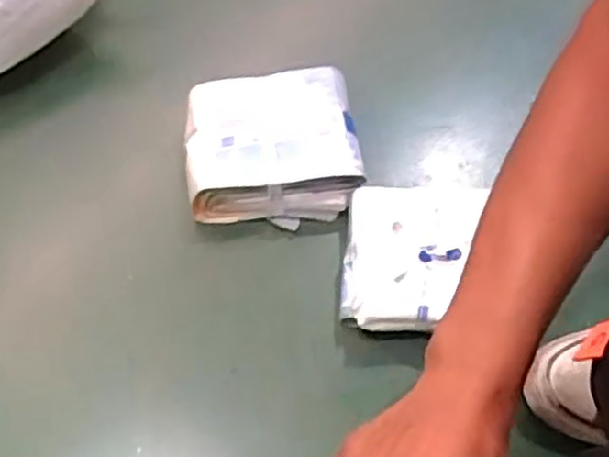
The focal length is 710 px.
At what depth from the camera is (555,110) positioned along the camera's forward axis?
421 mm

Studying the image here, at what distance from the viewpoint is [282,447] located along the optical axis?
62.7 cm

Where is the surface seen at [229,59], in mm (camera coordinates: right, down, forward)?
(-125, -280, 1180)

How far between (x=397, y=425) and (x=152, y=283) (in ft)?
1.16

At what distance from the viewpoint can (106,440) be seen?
615 mm

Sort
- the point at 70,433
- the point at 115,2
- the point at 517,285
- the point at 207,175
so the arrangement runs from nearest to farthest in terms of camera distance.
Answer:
the point at 517,285, the point at 70,433, the point at 207,175, the point at 115,2

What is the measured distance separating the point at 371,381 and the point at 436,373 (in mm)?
244

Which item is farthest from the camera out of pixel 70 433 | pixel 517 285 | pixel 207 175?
pixel 207 175

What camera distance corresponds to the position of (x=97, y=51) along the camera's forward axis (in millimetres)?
839

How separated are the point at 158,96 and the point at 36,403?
0.41m

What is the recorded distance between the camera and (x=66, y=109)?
81.5cm

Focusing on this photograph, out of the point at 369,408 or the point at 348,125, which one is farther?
the point at 348,125

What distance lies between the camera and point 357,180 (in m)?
0.70

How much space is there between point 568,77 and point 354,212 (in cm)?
30.0

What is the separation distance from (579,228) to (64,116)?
610 millimetres

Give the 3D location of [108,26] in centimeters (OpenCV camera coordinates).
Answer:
(-24.2, -24.9, 86.4)

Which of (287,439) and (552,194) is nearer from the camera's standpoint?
(552,194)

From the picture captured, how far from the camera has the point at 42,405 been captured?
0.63m

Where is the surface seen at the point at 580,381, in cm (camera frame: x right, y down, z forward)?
(23.3, 13.0, 62.2)

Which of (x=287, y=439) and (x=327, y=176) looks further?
(x=327, y=176)

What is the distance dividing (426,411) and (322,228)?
0.35 metres

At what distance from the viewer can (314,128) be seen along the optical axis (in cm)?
71.6

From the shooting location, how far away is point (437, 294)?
64.3 centimetres
